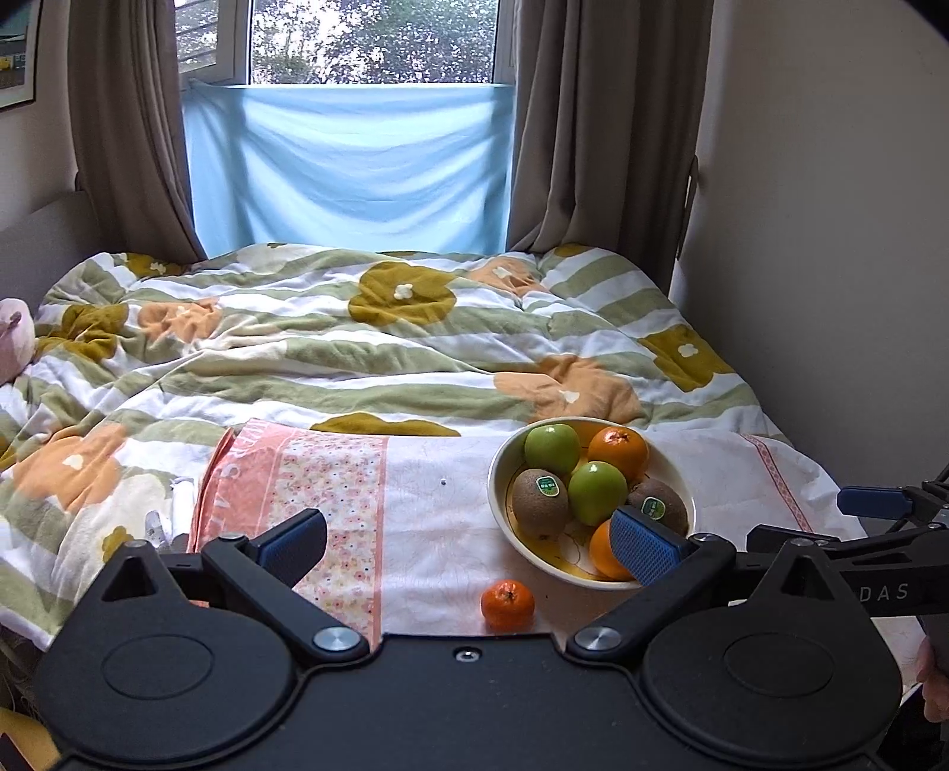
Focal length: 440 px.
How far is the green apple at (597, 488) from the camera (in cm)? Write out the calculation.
True span: about 5.4 cm
Endpoints: (573, 513), (617, 469)
Apparent span = sqrt((617 - 573)^2 + (513 - 469)^2) = 62 px
Distance = focal length * true span / apparent span = 440 * 5.4 / 62 = 38.3 cm
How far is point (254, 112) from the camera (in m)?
1.14
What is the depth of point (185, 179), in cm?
115.3
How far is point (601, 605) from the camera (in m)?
0.33
